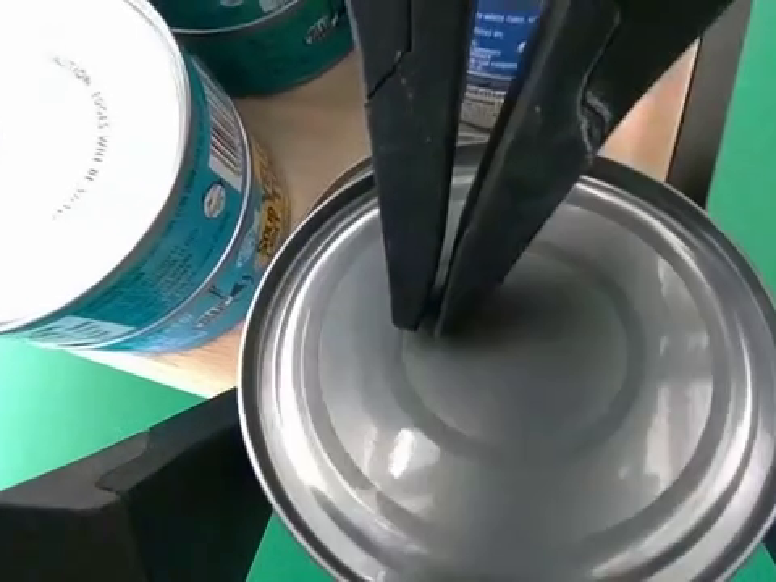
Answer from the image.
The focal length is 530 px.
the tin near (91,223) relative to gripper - 8.4 cm to the left, 3.3 cm up, 0.7 cm forward.
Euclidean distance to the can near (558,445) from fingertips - 3.5 cm.
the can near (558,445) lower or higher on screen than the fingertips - Lower.
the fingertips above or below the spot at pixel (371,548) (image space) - Above.
